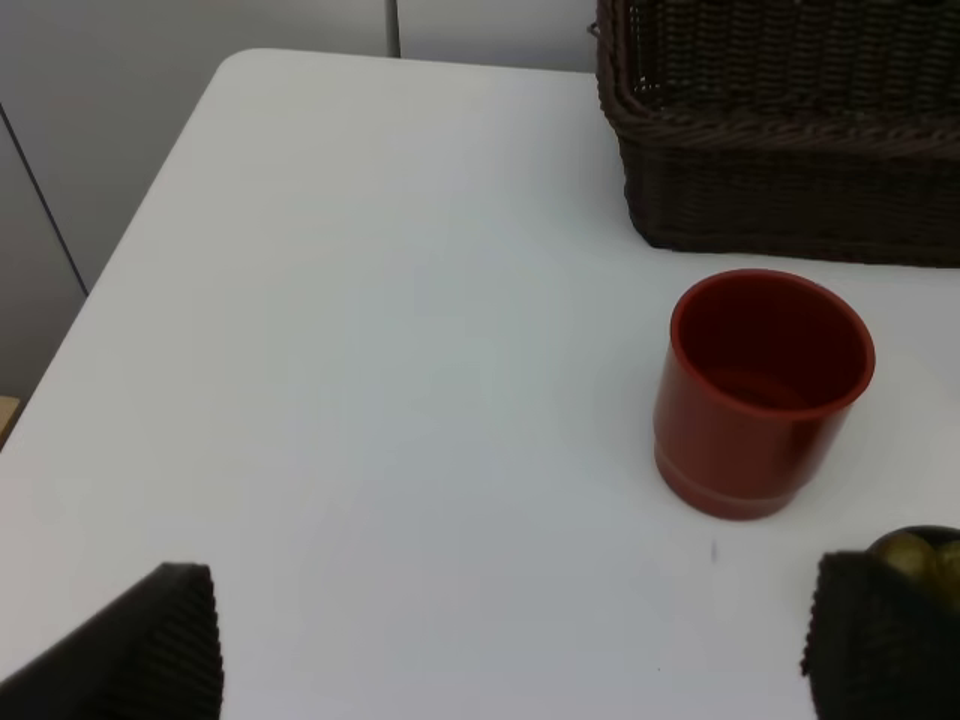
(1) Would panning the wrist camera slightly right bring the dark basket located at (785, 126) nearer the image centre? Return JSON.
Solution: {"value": "yes"}
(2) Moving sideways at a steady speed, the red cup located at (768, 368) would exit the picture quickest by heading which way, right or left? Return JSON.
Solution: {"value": "right"}
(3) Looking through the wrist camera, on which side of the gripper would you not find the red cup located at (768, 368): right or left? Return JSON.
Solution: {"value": "left"}
